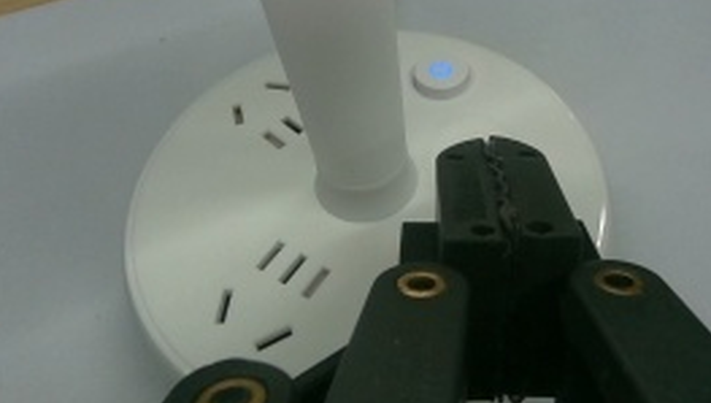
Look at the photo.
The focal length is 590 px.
Input: If you stretched a string from the spot at pixel [544, 350] straight to the spot at pixel [358, 163], how long would it be in cm?
Output: 6.0 centimeters
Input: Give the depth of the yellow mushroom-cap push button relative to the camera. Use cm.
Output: yellow mushroom-cap push button not visible
